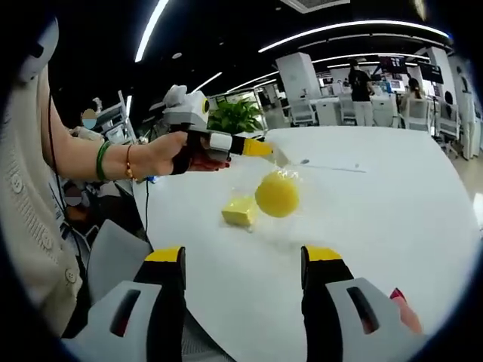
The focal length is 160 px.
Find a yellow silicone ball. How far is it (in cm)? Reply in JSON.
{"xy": [277, 194], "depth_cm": 24.4}
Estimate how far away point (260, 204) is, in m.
0.26
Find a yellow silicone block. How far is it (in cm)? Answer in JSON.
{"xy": [238, 213], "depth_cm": 38.7}
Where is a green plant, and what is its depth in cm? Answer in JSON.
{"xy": [234, 118], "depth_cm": 83.1}
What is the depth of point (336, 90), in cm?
402.0
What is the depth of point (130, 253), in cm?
31.6
